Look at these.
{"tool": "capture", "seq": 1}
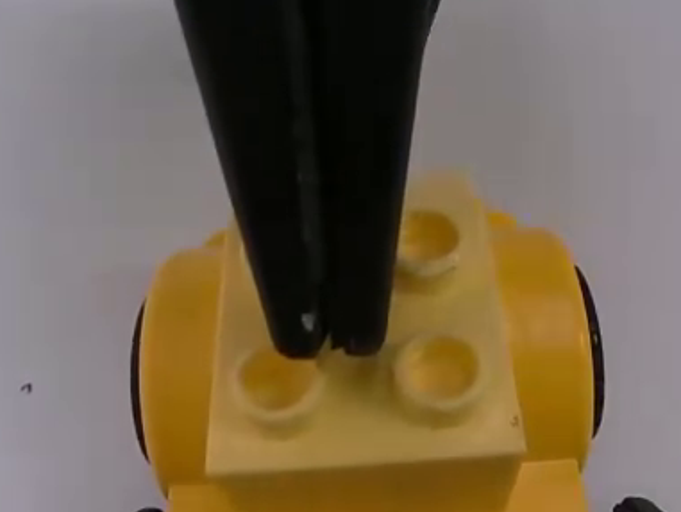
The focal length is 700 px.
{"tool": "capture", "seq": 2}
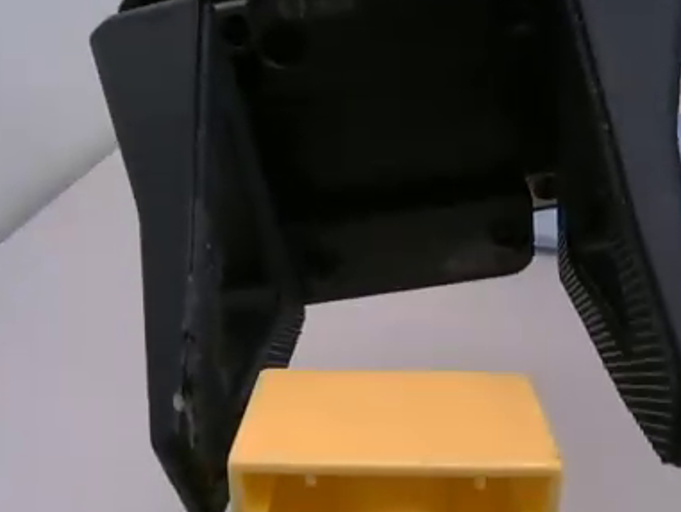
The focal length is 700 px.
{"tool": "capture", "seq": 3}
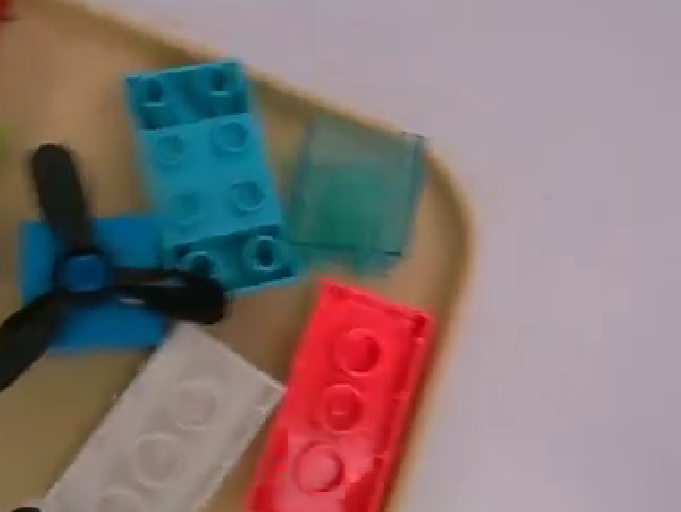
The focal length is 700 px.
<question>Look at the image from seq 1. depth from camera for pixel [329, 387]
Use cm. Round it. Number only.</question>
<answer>8</answer>
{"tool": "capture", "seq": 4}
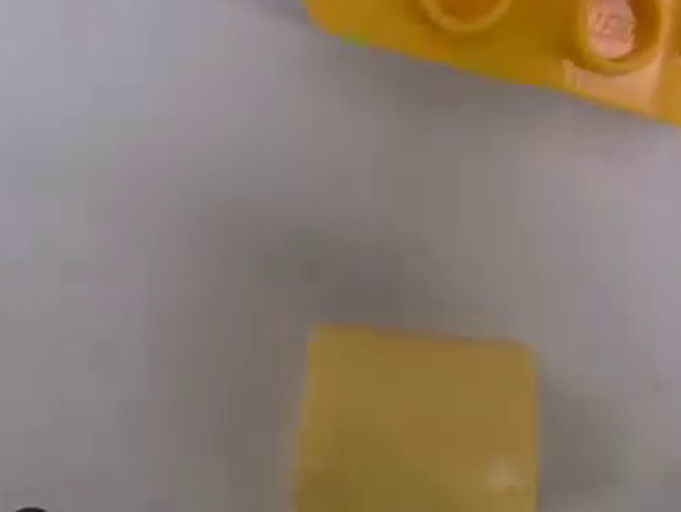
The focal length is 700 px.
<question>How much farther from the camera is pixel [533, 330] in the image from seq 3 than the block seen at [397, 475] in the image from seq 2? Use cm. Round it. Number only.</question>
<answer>15</answer>
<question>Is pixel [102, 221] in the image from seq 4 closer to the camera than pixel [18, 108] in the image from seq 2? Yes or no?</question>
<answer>Yes.</answer>
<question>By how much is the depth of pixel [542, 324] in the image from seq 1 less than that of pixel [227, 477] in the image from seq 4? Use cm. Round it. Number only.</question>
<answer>3</answer>
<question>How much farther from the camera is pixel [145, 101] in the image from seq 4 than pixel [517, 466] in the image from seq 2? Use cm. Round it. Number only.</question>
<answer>4</answer>
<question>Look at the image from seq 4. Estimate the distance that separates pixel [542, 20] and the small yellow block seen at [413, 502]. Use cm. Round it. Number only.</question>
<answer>6</answer>
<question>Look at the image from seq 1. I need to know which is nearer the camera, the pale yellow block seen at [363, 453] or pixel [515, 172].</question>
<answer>pale yellow block seen at [363, 453]</answer>
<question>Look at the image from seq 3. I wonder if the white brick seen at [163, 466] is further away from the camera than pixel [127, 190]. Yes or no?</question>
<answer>No.</answer>
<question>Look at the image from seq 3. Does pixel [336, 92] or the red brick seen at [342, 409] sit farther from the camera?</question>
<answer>pixel [336, 92]</answer>
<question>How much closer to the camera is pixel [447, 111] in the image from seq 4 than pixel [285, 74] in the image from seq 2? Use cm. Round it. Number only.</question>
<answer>3</answer>
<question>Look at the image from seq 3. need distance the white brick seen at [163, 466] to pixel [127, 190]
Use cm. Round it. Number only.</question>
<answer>8</answer>
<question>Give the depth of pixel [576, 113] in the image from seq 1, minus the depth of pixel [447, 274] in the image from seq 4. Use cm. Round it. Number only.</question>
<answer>4</answer>
